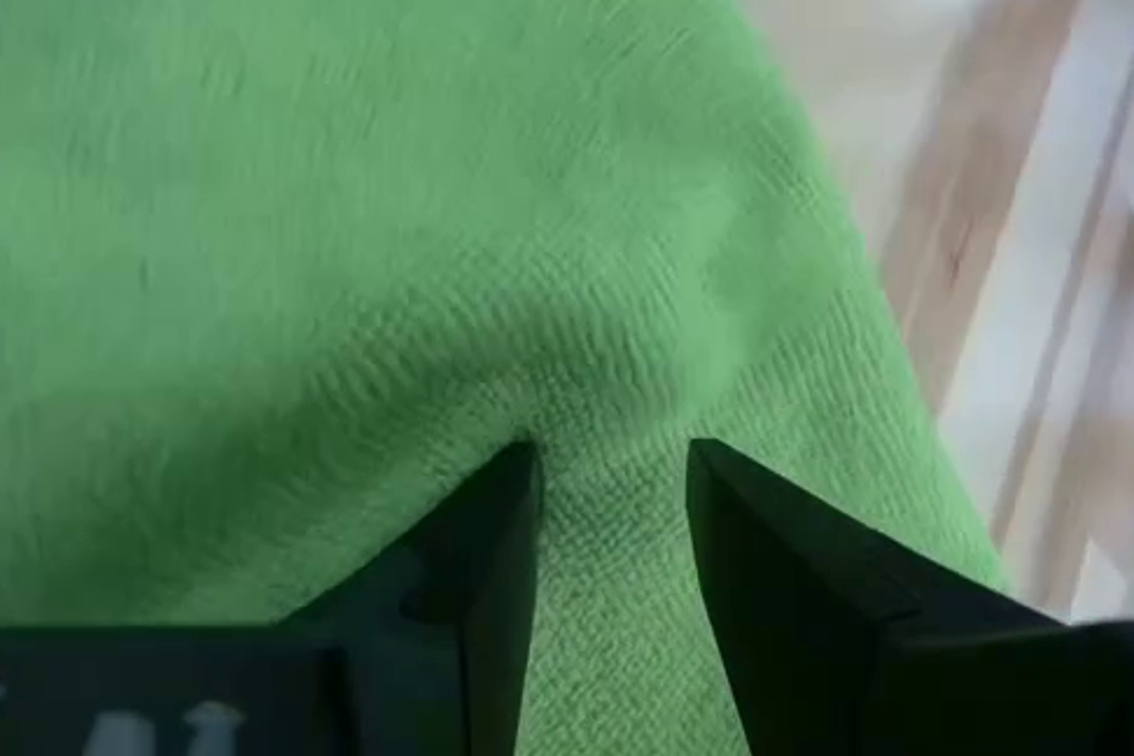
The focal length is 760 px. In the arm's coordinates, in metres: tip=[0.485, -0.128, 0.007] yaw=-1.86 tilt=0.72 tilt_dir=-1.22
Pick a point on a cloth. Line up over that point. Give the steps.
Cloth: at (598, 421)
Where the gripper would land: (597, 474)
Gap right in the image ≈ 0.000 m
Gap up in the image ≈ 0.007 m
Image right, in the arm's axes = (cos(yaw), sin(yaw)) = (cos(-1.86), sin(-1.86)) = (-0.285, -0.958)
Image up, in the arm's axes = (-sin(yaw), cos(yaw)) = (0.958, -0.285)
Move = gap right × image right + gap up × image up = 0.000 × (-0.285, -0.958) + 0.007 × (0.958, -0.285) = (0.007, -0.002) m
Goal = tip + move = (0.485, -0.128) + (0.007, -0.002) = (0.492, -0.130) m
Length of the move = √(0.007² + (-0.002)²) = 0.007 m
Lined up before the move (within 0.02 m)? 0.007 < 0.02, so yes
